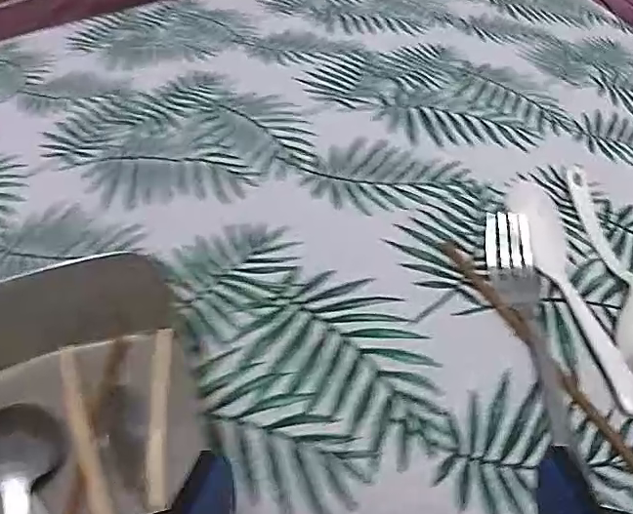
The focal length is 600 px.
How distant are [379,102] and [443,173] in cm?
9.8

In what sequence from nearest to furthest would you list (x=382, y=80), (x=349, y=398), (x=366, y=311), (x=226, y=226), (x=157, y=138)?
1. (x=349, y=398)
2. (x=366, y=311)
3. (x=226, y=226)
4. (x=157, y=138)
5. (x=382, y=80)

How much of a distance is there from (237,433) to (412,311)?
4.28 inches

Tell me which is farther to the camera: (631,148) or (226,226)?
(631,148)

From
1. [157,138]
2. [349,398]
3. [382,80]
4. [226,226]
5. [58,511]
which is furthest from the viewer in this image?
[382,80]

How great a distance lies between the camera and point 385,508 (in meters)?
0.227

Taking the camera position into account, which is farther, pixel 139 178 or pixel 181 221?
pixel 139 178

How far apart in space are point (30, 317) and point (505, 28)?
20.77 inches

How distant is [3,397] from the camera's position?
265 mm

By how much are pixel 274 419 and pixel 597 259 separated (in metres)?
0.210

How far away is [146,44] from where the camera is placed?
0.552 metres

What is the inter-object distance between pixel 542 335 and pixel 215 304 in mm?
169

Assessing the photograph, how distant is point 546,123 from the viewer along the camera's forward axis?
1.434 feet

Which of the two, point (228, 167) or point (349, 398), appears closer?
point (349, 398)

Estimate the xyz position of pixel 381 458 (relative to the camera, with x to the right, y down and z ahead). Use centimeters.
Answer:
(2.7, 8.6, 24.4)

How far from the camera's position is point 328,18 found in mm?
584

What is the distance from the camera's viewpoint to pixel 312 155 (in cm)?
40.3

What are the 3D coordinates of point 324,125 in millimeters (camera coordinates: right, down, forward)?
(5, -96, 431)

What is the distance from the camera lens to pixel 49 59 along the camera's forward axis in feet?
1.797

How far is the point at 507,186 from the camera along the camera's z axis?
379 mm

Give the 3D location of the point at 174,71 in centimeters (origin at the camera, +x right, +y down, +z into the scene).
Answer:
(-12.7, -16.3, 50.1)

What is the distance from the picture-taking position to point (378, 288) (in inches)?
12.39

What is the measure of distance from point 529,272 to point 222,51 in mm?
355
